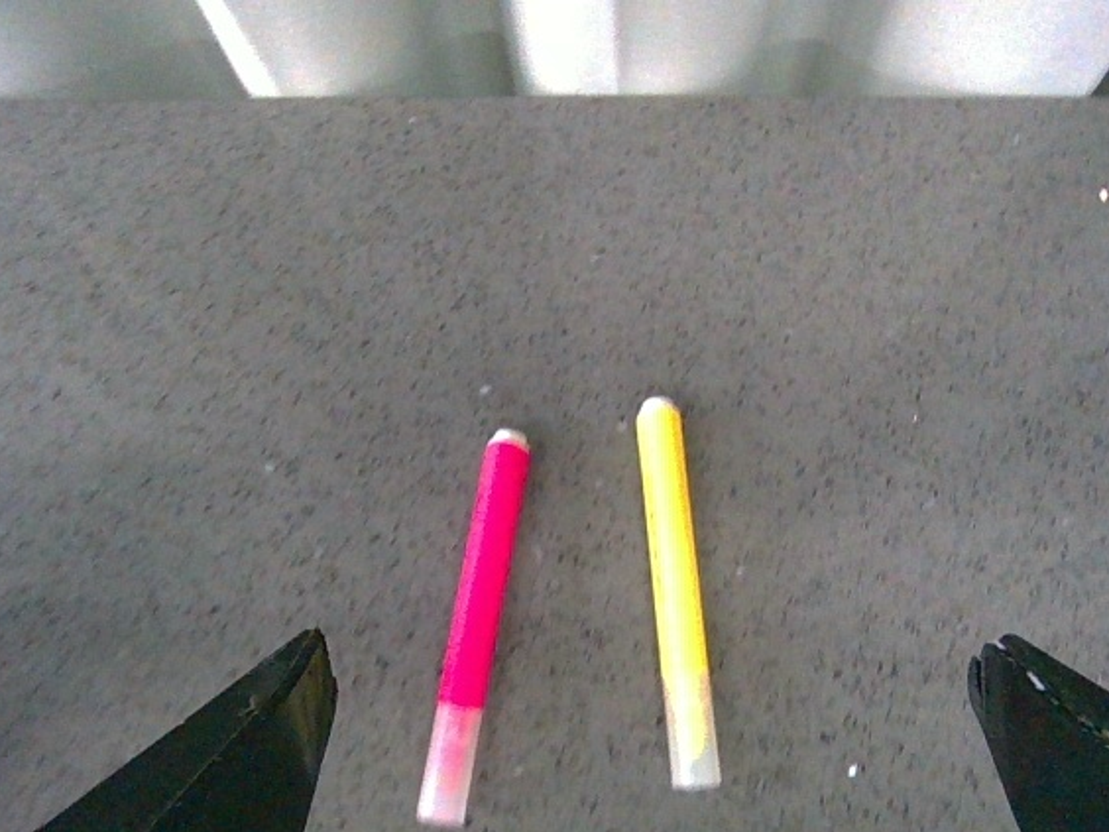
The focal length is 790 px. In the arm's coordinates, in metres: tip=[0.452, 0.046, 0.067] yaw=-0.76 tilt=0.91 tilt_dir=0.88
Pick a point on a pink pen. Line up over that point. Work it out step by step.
Pink pen: at (506, 461)
Spot straight below the gripper: (639, 742)
Offset right in the picture ≈ -0.046 m
Offset up in the picture ≈ 0.095 m
Picture right, in the arm's axes = (cos(yaw), sin(yaw)) = (cos(-0.76), sin(-0.76)) = (0.725, -0.689)
Picture up, in the arm's axes = (-sin(yaw), cos(yaw)) = (0.689, 0.725)
Move = offset right · picture right + offset up · picture up = -0.046 · (0.725, -0.689) + 0.095 · (0.689, 0.725) = (0.032, 0.101) m
New position = tip + move = (0.452, 0.046) + (0.032, 0.101) = (0.484, 0.147) m
Distance to move = √(0.032² + 0.101²) = 0.106 m
Lined up before the move (within 0.02 m)? 0.106 ≥ 0.02, so no
